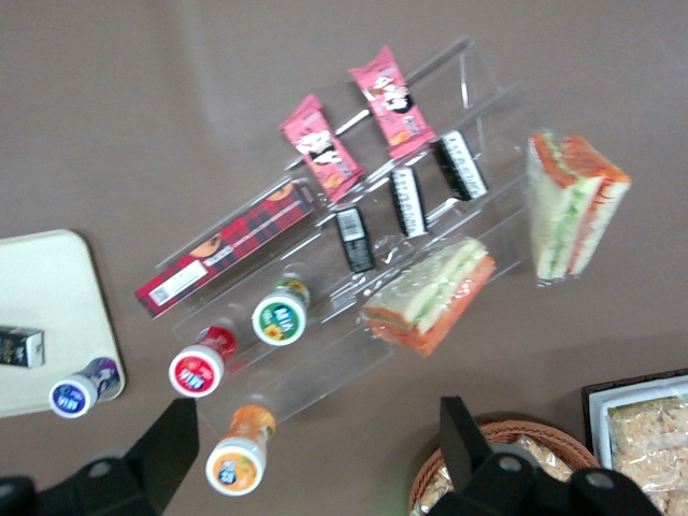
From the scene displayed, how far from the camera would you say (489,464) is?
9.8cm

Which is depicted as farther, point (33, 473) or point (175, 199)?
point (33, 473)

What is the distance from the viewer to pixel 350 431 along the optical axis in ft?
2.117

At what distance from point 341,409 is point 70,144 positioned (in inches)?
21.54

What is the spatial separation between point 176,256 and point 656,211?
0.681 metres

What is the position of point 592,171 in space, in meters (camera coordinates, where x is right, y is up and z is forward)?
(0.198, 0.071, 0.333)

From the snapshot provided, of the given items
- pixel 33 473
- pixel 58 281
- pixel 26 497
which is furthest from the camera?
pixel 33 473

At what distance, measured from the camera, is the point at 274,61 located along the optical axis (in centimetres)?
54.9

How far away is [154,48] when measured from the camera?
547mm

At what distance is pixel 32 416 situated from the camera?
0.648 m

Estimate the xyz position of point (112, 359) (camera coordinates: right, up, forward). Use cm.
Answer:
(-35.9, -15.4, 62.4)

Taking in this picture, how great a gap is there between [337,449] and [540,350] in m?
0.348

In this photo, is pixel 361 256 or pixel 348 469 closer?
pixel 361 256

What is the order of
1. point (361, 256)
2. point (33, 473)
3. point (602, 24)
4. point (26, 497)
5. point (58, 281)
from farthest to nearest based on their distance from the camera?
point (33, 473) → point (58, 281) → point (602, 24) → point (361, 256) → point (26, 497)

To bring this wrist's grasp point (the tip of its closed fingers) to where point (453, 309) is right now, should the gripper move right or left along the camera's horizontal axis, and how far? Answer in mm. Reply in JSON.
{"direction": "right", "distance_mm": 106}

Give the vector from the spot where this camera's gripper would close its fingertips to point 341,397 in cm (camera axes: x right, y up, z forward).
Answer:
(-0.2, -15.9, 47.9)

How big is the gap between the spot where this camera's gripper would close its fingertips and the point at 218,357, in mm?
338

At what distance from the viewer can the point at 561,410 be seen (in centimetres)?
63.3

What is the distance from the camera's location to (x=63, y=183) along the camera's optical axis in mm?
581

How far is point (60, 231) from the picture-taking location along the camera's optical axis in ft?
1.940

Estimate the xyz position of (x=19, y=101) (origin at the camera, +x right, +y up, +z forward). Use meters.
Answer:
(-0.450, 0.215, 0.562)

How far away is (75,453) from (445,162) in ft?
2.351

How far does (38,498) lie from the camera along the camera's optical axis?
0.309ft

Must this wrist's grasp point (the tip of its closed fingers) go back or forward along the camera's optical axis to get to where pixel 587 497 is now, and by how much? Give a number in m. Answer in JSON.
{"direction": "back", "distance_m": 0.068}

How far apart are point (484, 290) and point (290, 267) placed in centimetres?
28.1

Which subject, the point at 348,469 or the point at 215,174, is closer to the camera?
the point at 215,174

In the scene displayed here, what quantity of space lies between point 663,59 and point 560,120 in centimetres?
14.9
